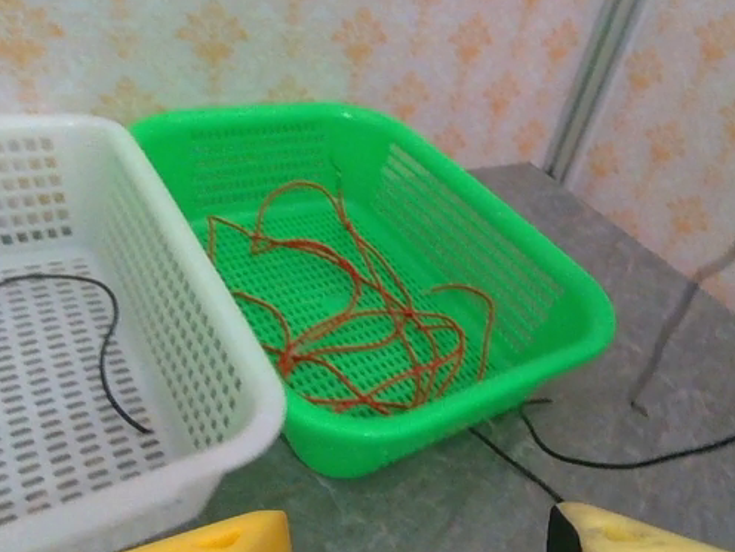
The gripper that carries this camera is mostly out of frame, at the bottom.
- the white basket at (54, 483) lateral offset relative to the gripper: Left 8.1 in
- remaining end effector advance to the white basket: 7.2 in
